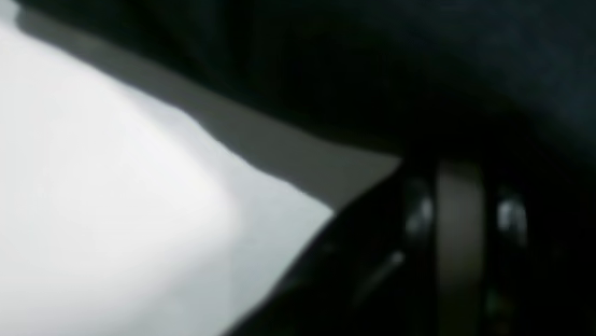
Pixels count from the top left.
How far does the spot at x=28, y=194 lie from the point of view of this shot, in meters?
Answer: About 0.106 metres from the camera.
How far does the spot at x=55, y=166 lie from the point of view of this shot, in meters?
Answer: About 0.107 metres from the camera.
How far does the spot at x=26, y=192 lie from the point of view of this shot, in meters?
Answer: About 0.106 metres from the camera.
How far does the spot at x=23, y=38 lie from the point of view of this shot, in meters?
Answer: About 0.107 metres from the camera.
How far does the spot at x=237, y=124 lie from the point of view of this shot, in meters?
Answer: About 0.112 metres from the camera.
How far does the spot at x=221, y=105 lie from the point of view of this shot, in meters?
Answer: About 0.111 metres from the camera.
